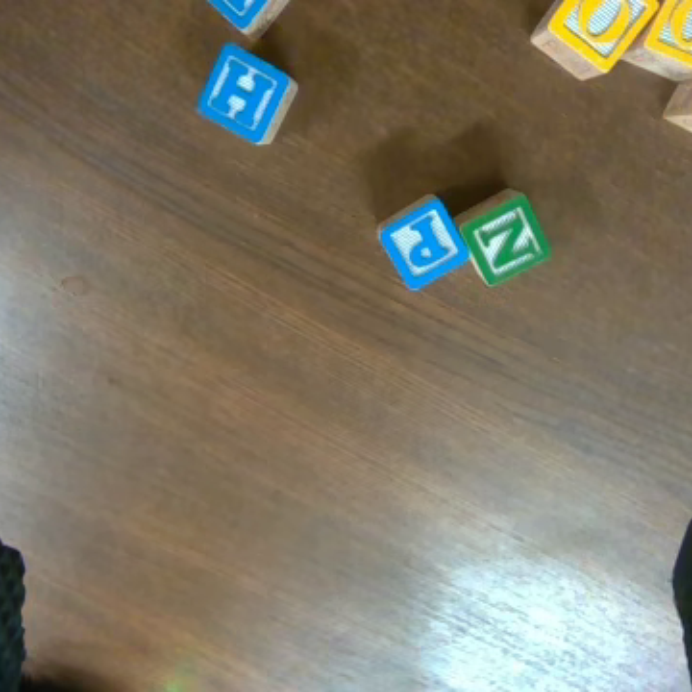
[request] Which way would a fan aimed from the green-faced cube at (502, 231) at the blue-faced cube at (248, 89) push the air, right or left as seen by the camera?
[reply] Left.
[request] To protect a centred gripper from the green-faced cube at (502, 231), on which side should a bumper pad go, right or left?
[reply] Right.
